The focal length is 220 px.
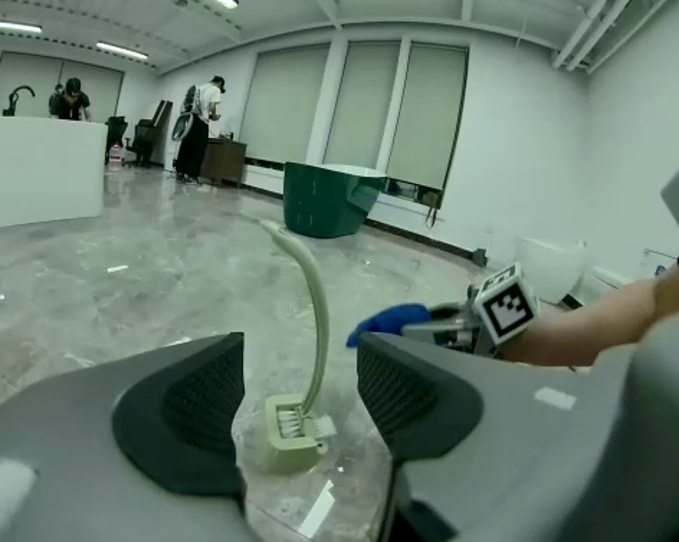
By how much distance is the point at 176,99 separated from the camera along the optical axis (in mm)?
3295

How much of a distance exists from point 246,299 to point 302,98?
10.857ft

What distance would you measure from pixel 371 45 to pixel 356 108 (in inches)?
40.54

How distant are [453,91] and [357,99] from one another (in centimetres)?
126.7

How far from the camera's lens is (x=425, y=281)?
1347 mm

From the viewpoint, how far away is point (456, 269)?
5.985ft

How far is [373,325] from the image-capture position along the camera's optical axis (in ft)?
1.172

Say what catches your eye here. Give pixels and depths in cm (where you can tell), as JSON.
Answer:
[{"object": "white counter", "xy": [45, 170]}, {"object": "dark green tub", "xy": [328, 200], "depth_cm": 144.3}]

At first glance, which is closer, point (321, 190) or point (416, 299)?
point (416, 299)

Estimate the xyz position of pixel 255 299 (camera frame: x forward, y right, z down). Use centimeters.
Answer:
(71.3, -28.4, 10.5)

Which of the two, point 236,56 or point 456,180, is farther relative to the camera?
point 236,56

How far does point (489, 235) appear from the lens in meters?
2.284

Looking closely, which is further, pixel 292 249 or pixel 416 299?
pixel 416 299

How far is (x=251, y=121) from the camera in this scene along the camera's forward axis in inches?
117.52

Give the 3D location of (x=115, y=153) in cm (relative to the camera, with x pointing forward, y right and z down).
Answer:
(229.2, -400.7, -198.7)

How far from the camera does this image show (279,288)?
0.829m

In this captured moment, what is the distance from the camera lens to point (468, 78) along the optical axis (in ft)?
6.027

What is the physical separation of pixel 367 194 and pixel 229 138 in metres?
2.783
